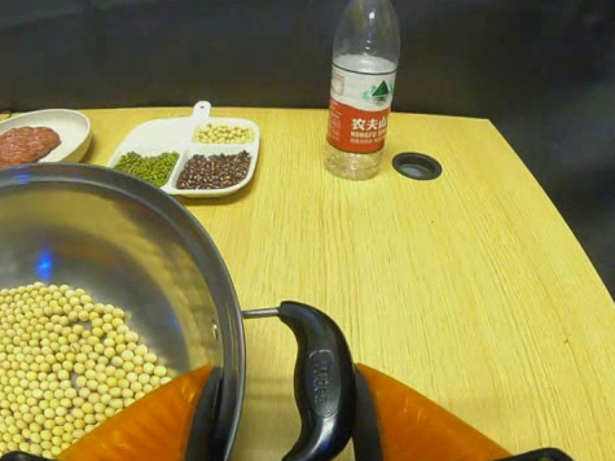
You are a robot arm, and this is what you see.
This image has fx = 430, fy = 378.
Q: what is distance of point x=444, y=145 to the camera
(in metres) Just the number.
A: 0.480
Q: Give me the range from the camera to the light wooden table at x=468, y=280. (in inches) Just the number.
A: 12.2
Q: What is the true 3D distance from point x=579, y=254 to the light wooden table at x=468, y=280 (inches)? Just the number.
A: 5.1
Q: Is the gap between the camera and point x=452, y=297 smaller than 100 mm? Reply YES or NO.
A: NO
